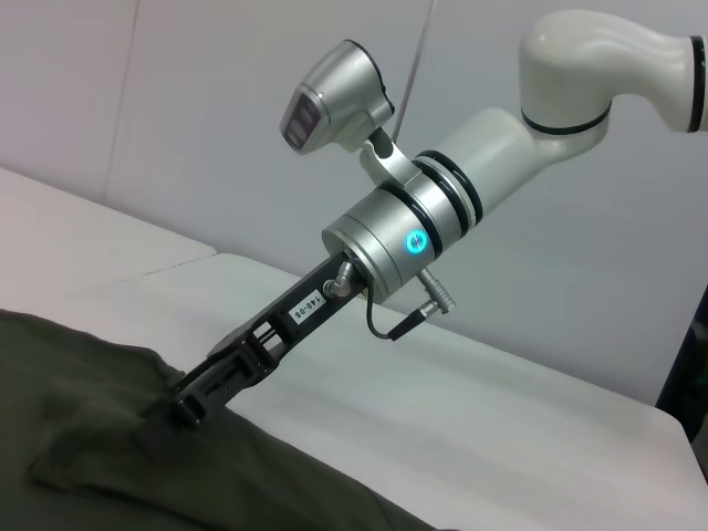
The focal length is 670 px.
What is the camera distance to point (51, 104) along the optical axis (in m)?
0.96

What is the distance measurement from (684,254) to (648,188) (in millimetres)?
86

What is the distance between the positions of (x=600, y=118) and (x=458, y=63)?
355mm

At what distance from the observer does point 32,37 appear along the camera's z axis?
0.95 meters

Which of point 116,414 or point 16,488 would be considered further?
point 116,414

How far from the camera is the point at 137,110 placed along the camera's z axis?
0.93 meters

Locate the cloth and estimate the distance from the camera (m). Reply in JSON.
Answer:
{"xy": [87, 443], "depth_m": 0.406}

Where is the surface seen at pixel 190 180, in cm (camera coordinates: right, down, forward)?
(-21.3, -12.2, 92.3)

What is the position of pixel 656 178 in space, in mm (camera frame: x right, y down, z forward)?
(347, -103, 763)

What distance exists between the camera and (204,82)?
0.89m

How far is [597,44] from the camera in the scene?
1.429 ft

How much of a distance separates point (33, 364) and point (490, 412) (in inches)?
15.57

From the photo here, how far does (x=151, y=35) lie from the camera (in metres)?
0.90

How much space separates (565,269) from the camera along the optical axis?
80.6cm

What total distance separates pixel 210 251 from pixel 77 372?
1.372ft

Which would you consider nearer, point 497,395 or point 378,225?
point 378,225

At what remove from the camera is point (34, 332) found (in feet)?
1.72

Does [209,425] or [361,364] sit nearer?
[209,425]
